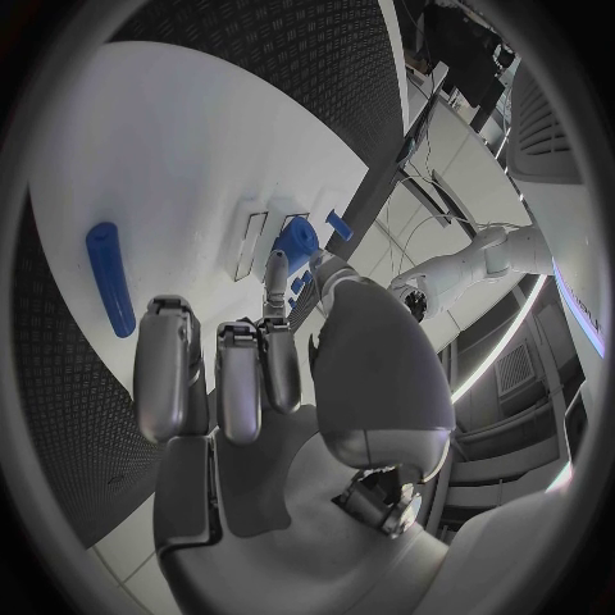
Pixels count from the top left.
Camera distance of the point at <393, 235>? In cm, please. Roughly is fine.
131

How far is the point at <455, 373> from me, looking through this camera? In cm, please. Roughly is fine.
195

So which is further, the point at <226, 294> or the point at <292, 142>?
point at <226, 294>

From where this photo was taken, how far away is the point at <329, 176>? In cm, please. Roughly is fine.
18

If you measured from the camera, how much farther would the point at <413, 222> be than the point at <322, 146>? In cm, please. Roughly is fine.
104

